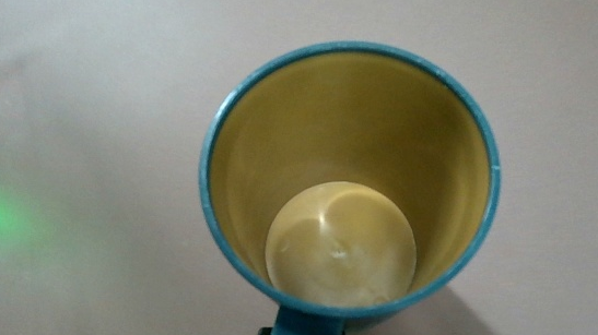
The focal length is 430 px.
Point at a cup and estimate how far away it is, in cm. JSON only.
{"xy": [350, 169], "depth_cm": 17.5}
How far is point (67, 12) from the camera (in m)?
0.503
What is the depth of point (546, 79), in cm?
24.7
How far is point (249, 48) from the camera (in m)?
0.353
